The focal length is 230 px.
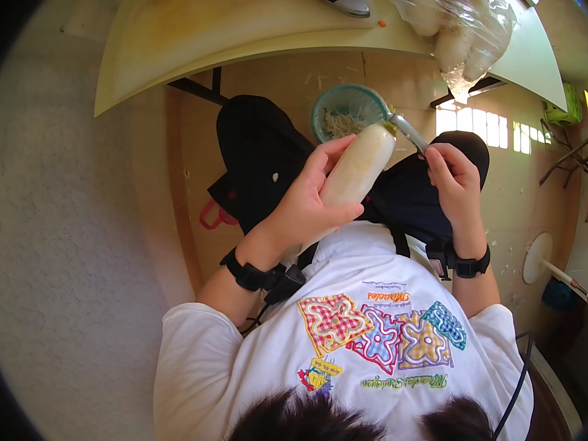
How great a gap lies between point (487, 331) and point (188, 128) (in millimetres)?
1404

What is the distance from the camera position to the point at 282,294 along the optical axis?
312 millimetres

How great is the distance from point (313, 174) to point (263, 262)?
0.12m

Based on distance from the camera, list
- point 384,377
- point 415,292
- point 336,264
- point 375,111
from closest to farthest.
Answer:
1. point 384,377
2. point 415,292
3. point 336,264
4. point 375,111

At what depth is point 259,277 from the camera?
291 mm

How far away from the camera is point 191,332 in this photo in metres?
0.23

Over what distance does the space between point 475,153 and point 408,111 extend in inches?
23.86

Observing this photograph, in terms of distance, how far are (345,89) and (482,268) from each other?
0.68 metres

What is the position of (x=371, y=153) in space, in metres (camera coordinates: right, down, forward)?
(0.080, -0.070, 0.218)

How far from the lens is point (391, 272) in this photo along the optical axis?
28.2 cm

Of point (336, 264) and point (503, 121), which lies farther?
point (503, 121)

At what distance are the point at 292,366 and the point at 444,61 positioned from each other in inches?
14.29

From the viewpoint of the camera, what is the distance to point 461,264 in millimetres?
255

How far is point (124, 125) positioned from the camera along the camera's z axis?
0.64 m

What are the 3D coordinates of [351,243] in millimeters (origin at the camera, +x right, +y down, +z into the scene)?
(84, 35, 325)

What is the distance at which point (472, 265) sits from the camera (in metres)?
0.24

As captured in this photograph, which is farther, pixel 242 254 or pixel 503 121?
pixel 503 121

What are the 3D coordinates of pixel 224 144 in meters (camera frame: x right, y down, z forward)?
(-0.157, -0.168, 0.469)

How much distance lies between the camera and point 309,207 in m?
0.24

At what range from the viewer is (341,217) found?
231 millimetres

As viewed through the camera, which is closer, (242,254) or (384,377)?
(384,377)

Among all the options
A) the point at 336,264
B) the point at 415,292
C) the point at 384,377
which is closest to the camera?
the point at 384,377

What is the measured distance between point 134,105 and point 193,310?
2.965 feet
